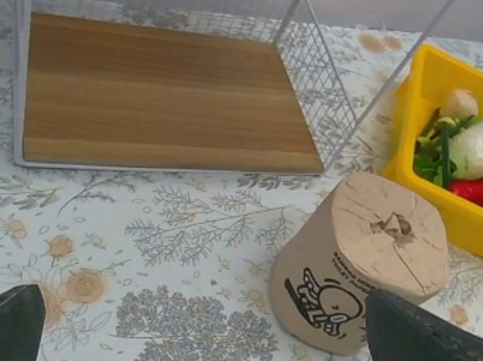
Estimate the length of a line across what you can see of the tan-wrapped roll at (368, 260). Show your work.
Actual span: about 14.5 cm
Endpoints: (302, 339), (421, 198)
Span in the image = sqrt((421 - 302)^2 + (339 - 198)^2) = 185 px
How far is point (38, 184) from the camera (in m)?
0.462
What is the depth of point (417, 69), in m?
0.627
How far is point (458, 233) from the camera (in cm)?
56.1
